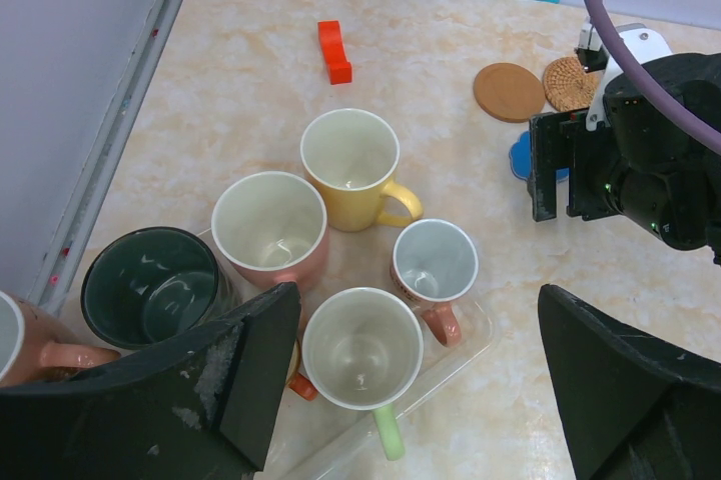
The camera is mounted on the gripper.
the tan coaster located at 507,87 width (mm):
88
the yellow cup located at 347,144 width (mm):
71
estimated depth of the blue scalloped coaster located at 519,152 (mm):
498
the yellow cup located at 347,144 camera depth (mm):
395
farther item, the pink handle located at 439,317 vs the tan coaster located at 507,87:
tan coaster
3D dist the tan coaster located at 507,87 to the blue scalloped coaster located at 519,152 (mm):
95
